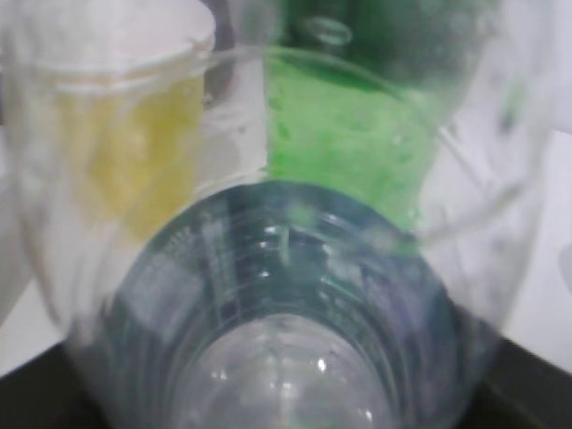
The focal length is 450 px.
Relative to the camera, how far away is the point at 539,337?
15.8 cm

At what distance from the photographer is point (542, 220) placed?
8.05 inches

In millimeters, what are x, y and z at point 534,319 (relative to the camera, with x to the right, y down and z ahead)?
(87, 37, 163)

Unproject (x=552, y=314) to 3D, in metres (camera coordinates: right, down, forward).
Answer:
(0.095, 0.036, 0.165)

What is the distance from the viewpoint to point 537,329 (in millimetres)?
160

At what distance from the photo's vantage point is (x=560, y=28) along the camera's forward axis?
0.241 m

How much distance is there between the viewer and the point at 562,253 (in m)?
0.189

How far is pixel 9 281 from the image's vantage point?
6.07 inches

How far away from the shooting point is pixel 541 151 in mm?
242

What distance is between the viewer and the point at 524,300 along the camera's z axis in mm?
169

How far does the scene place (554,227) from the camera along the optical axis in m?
0.200
